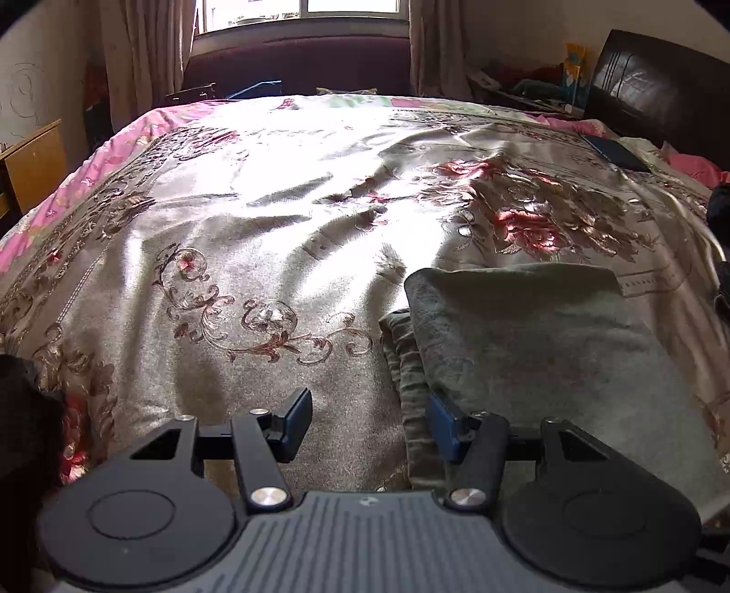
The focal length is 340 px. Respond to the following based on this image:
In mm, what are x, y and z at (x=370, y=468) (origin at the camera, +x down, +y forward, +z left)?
(76, 162, -1)

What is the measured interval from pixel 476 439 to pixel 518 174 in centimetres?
48.3

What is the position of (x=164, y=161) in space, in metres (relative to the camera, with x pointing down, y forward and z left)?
(-0.282, 0.486, 0.365)

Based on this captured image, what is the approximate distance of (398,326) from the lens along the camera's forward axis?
0.670 ft

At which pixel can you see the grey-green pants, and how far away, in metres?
(539,346), 0.187 metres

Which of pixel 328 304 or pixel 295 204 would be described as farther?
pixel 295 204

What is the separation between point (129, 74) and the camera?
124.2 centimetres

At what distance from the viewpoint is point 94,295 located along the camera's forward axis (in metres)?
0.229

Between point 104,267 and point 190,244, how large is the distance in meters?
0.100

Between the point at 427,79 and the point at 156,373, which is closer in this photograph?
the point at 156,373

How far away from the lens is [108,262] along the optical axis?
0.858 feet

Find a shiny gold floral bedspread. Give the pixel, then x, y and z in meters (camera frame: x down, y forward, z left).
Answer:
(256, 237), at (-0.072, 0.288, 0.100)

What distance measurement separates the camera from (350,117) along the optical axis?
2.208 ft

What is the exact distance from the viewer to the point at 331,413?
181mm

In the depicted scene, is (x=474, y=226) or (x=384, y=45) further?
(x=384, y=45)

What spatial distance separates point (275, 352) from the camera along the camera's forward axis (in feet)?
0.669

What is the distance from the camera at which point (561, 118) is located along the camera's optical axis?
106.2 cm

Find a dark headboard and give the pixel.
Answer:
(657, 77)

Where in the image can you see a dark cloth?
(23, 410)

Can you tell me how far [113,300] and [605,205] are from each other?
62.3cm

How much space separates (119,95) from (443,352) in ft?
7.629
